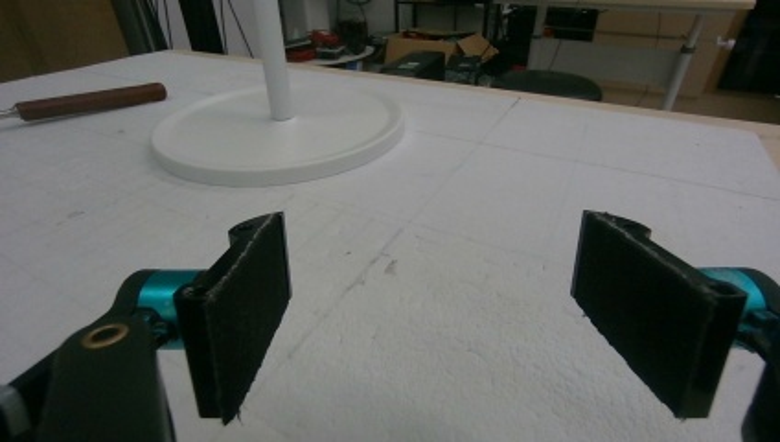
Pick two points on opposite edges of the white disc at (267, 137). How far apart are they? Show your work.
Physical size: about 19.3 cm
Edge pixels: (153, 137), (400, 137)
Apparent size = 400 - 153 = 247 px
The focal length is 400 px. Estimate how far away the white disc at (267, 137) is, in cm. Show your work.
Depth = focal length * physical size / apparent size = 400 * 19.3 / 247 = 31.3 cm
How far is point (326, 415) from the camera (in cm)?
13.6
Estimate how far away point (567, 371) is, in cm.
14.8
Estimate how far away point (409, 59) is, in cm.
183.7
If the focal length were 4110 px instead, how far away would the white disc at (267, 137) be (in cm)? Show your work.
Depth = focal length * physical size / apparent size = 4110 * 19.3 / 247 = 321.1 cm
